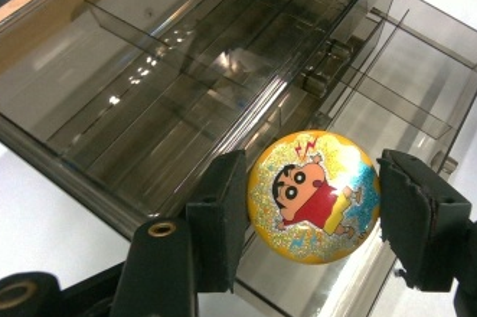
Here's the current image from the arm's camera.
[request] I'd like to know the width of the round glittery yellow cartoon badge at [311, 182]. Use cm. Tell me briefly.
[reply] Best guess: 3.7 centimeters.
